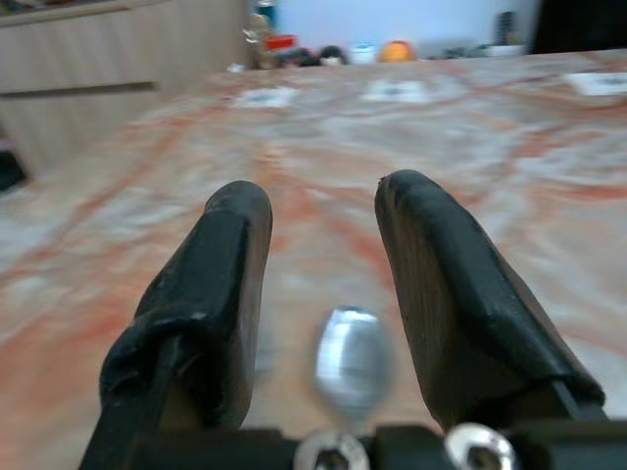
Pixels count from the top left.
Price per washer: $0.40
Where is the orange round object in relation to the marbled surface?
It's at the far edge of the marbled surface, in the background next to other small items.

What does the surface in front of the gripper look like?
It's a pale, marbled surface with reddish-orange veins.

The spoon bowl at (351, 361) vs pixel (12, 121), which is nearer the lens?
The spoon bowl at (351, 361)

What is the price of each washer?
Each washer costs $0.40.

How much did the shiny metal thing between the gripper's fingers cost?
Can't tell from the photo.

